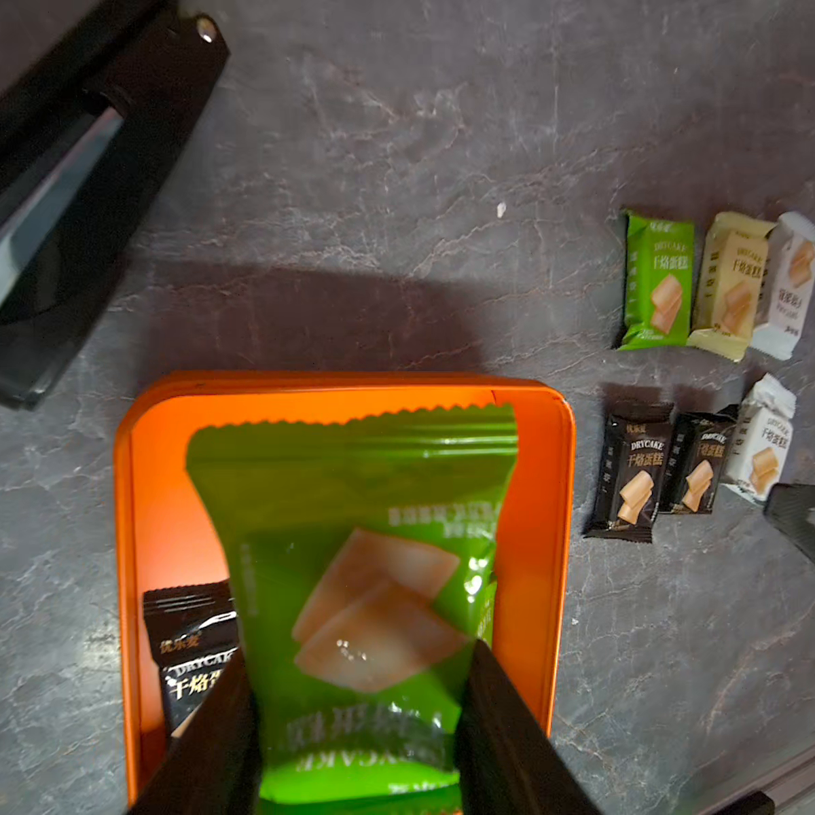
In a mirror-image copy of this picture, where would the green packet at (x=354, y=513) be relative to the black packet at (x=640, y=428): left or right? Right
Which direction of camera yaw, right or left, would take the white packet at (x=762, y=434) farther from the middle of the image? Left
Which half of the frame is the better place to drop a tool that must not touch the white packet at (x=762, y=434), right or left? Left
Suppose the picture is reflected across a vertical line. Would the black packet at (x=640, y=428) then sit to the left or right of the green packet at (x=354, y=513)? Left
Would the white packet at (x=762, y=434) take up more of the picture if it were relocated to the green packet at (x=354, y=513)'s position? Yes
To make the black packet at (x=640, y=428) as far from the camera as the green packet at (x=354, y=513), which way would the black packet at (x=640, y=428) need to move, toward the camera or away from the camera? Toward the camera
